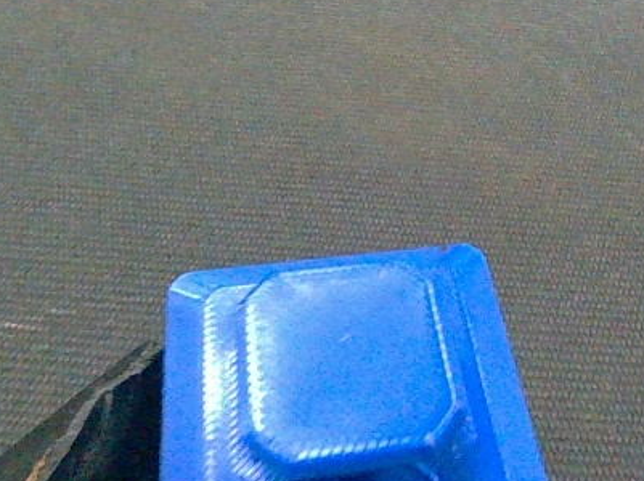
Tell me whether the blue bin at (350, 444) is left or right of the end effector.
left

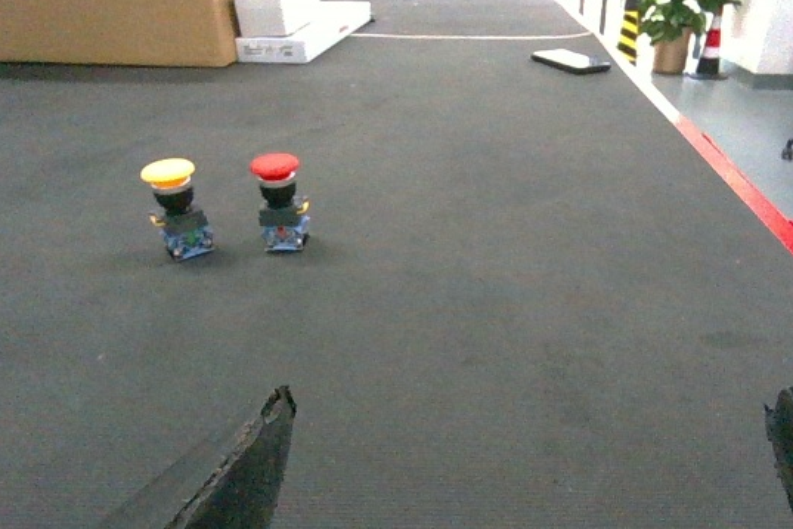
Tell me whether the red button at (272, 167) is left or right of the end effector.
left

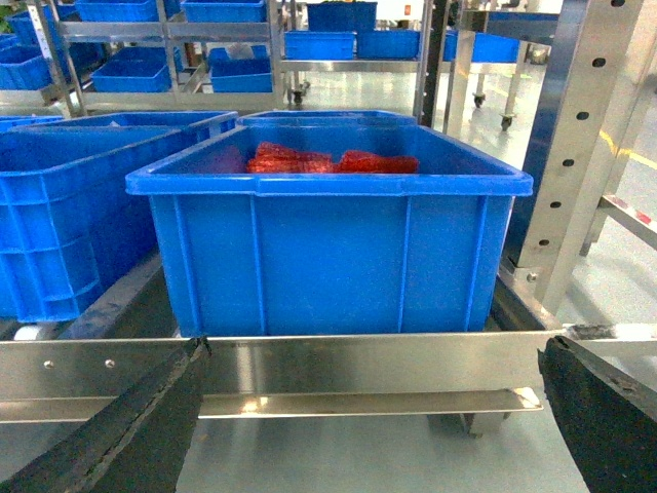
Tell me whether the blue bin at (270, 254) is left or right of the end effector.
left

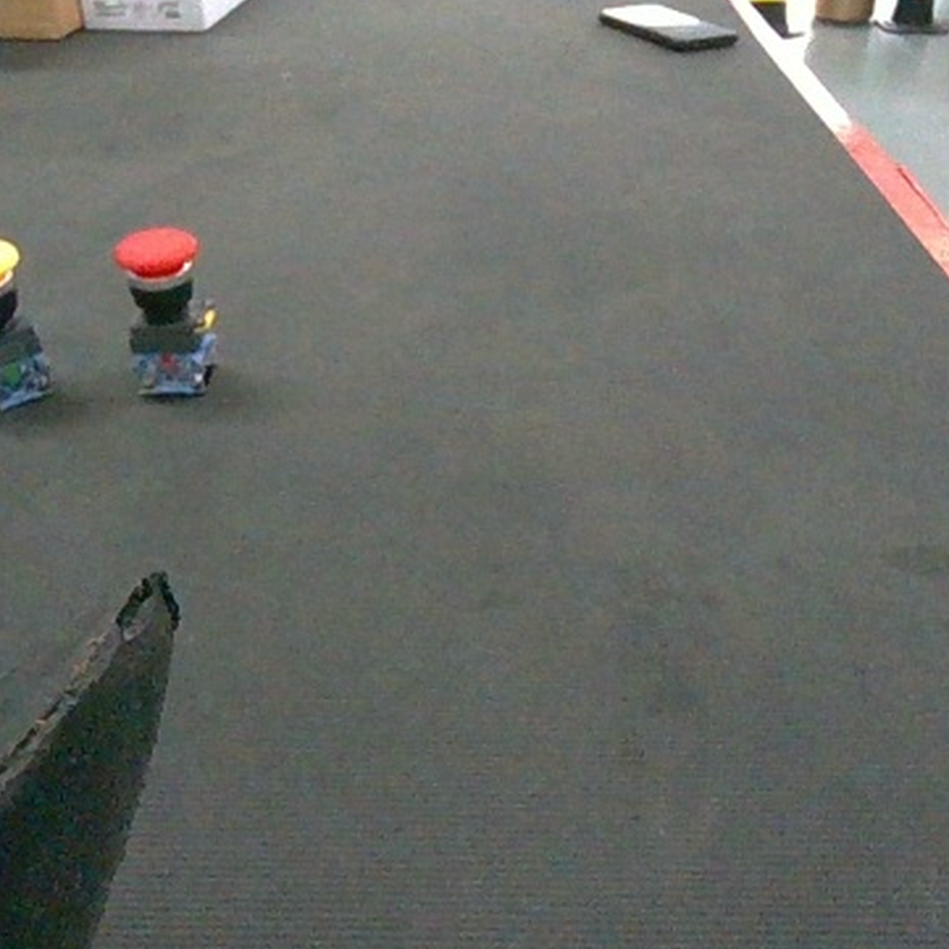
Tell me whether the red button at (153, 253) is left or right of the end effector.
left

